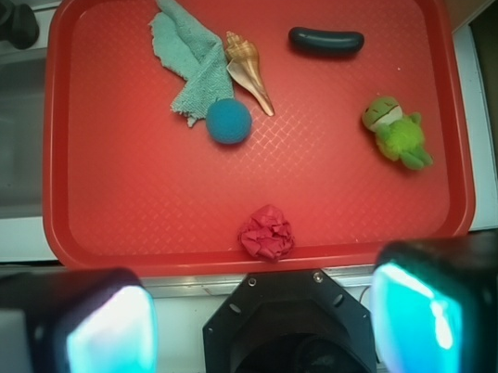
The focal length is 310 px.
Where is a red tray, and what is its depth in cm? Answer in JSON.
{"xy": [123, 202], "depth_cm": 28.4}
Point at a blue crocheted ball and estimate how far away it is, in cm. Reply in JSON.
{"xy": [229, 123], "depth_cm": 26.3}
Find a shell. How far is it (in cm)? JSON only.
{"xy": [248, 72], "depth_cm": 27.8}
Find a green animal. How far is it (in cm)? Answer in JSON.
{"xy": [394, 131], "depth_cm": 26.8}
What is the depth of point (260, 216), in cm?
25.5
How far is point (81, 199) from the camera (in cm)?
28.3
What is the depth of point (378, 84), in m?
0.302
